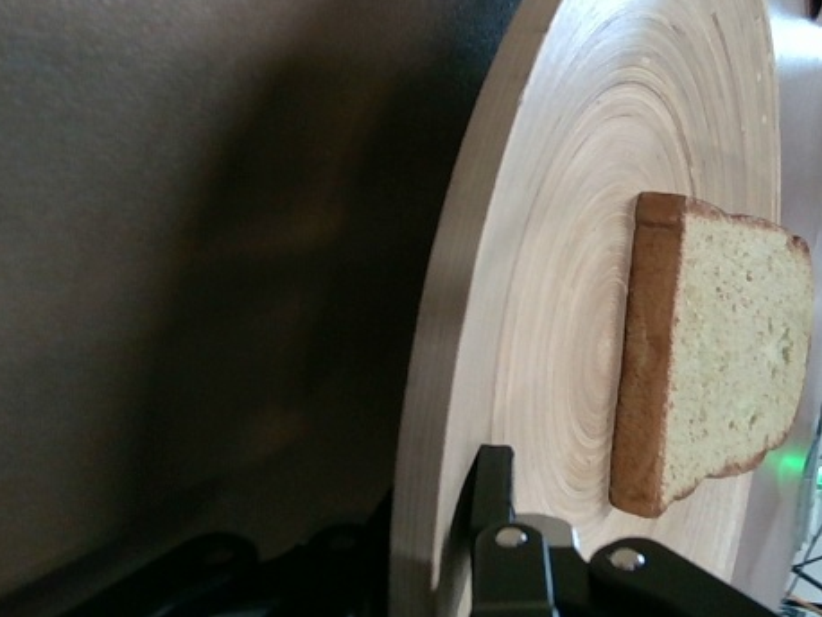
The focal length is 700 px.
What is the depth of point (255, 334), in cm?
13.1
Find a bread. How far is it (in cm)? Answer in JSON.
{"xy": [720, 291], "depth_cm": 26.6}
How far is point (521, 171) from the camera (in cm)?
15.1
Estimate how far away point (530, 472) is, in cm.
19.3
